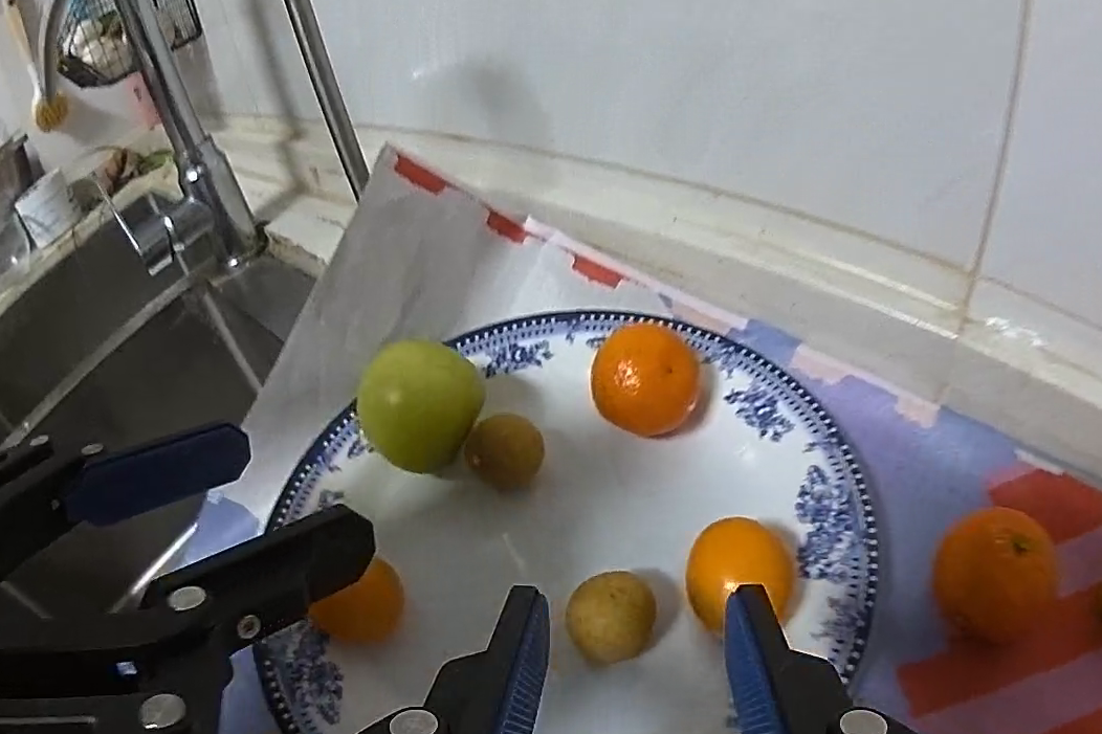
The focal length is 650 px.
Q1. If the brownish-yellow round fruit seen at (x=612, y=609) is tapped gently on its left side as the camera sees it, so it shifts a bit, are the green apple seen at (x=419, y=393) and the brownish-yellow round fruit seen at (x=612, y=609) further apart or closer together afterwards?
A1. further apart

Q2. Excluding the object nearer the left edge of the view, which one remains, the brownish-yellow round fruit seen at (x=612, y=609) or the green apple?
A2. the brownish-yellow round fruit

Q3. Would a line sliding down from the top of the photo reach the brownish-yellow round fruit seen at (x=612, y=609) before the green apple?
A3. no

